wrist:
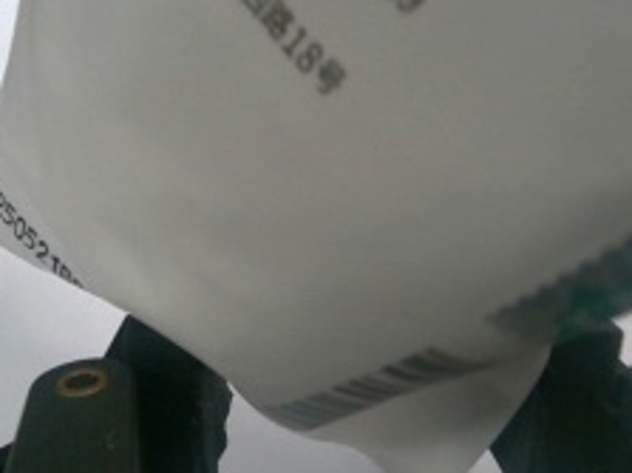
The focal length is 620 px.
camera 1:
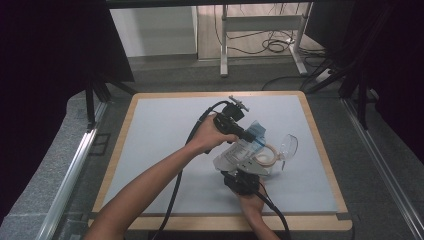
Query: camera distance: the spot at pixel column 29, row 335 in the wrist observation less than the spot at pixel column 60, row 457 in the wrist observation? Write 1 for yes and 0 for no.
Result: 0
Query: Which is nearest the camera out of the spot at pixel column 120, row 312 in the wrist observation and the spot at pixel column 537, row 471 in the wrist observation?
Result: spot at pixel column 537, row 471 in the wrist observation
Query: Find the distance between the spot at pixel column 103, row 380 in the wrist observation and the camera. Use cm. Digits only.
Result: 7.1
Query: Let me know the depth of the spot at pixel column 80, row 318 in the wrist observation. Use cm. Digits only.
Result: 17.4
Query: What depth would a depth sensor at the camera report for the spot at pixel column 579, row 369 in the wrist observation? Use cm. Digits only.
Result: 7.4
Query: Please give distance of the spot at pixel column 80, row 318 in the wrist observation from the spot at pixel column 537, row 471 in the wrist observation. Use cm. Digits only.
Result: 13.5
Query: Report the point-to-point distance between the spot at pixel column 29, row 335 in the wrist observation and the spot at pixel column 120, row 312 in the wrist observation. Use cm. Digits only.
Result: 2.6
